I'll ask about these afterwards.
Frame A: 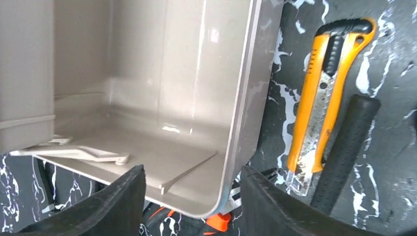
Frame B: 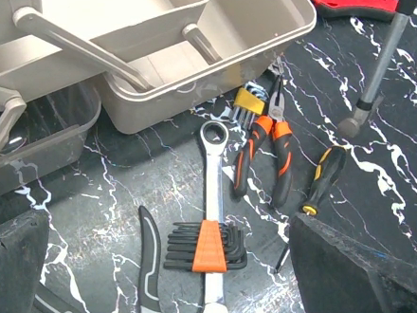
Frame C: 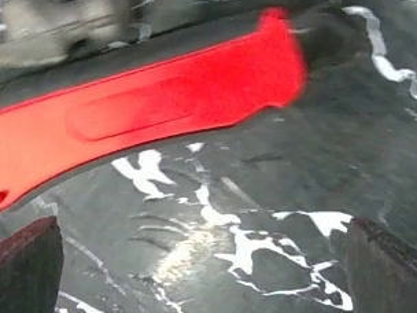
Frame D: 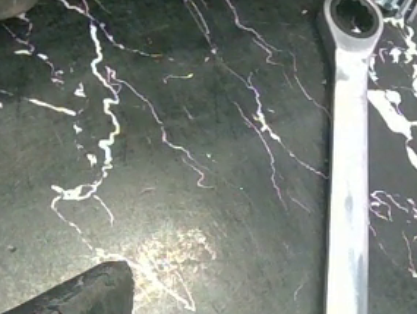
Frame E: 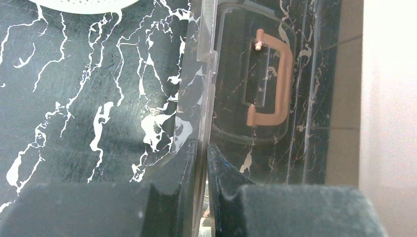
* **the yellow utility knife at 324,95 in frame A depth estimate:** 241 millimetres
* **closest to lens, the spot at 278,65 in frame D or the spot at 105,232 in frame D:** the spot at 105,232 in frame D
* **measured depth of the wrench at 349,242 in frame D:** 259 millimetres
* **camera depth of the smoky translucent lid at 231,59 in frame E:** 268 millimetres
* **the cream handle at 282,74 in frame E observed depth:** 293 millimetres
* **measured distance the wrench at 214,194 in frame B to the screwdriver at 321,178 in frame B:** 121 millimetres
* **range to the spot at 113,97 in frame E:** 223 millimetres
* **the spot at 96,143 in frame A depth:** 279 millimetres
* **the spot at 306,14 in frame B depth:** 405 millimetres
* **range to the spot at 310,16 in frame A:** 251 millimetres
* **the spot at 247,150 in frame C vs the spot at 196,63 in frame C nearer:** the spot at 196,63 in frame C
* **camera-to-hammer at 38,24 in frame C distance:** 176 millimetres
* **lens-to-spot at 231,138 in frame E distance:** 267 millimetres
